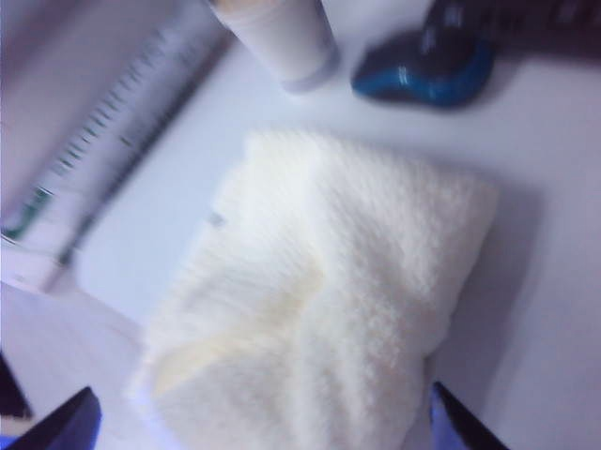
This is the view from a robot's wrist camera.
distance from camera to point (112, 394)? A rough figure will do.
36cm
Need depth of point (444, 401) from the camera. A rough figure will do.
9cm
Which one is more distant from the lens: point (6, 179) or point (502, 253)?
point (6, 179)
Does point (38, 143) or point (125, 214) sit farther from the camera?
point (38, 143)
